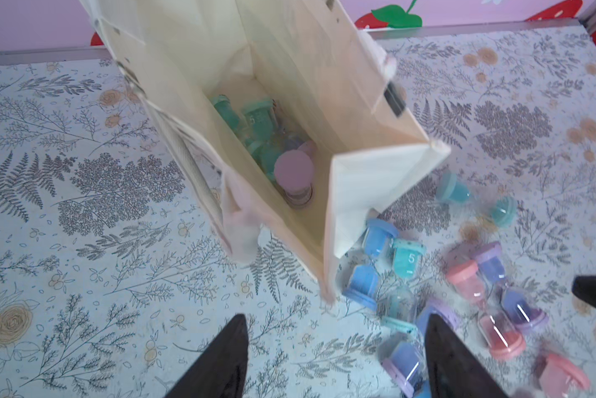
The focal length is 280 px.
* **TCP lateral offset to the canvas bag at <192, 50>:** 159mm left
* **Wrist-cam up/down from the gripper axis toward the canvas bag at <192, 50>:** Up
* **forward reach from the jaw tips to the canvas bag at <192, 50>:** 259mm
